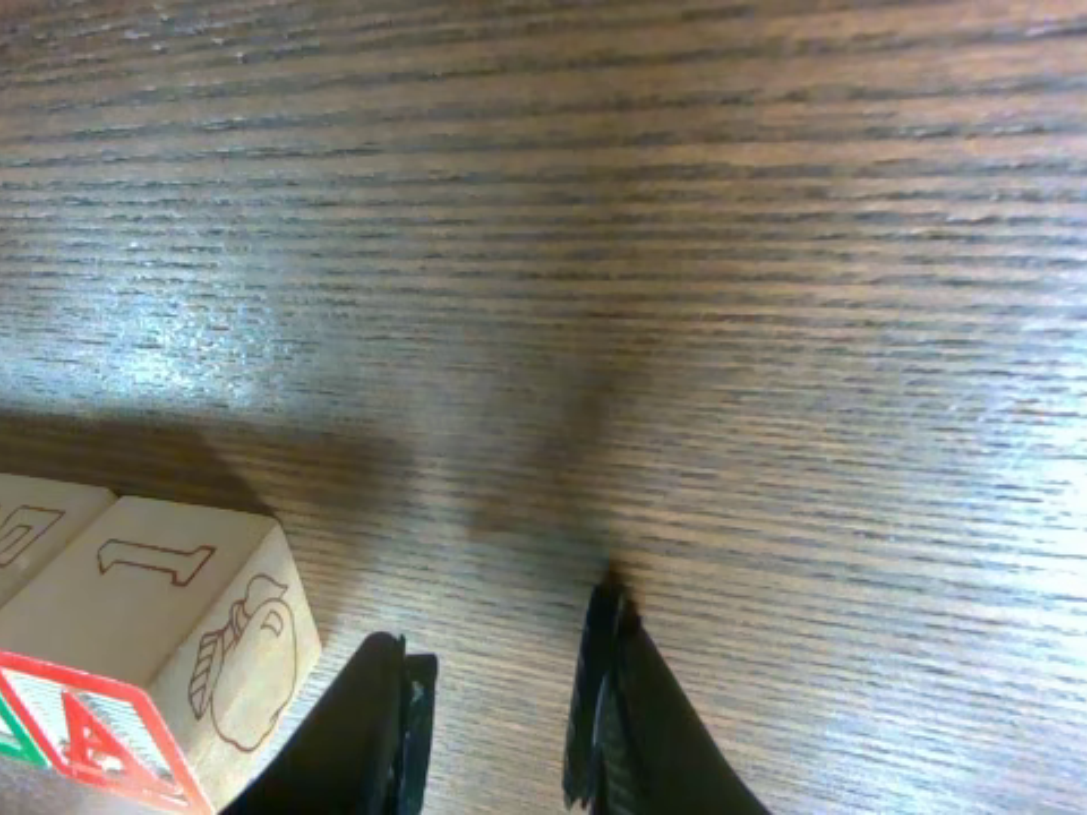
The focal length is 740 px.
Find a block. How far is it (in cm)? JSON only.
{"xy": [150, 653], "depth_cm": 8.9}
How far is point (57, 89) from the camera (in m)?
0.08
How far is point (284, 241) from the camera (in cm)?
8.2
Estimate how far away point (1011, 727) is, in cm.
8.4
